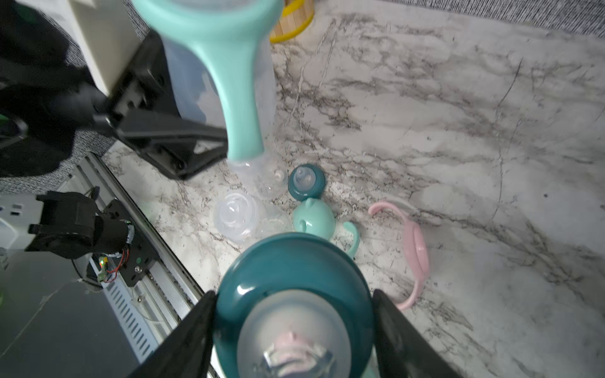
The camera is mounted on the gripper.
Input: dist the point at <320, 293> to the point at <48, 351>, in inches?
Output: 24.4 in
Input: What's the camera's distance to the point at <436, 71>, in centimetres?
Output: 40.5 cm
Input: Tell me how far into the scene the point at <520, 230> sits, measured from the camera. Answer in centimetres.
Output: 28.5 cm
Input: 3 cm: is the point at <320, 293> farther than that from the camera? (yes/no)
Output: yes
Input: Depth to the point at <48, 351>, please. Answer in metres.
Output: 0.395 m
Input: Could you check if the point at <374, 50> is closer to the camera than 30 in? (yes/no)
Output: yes
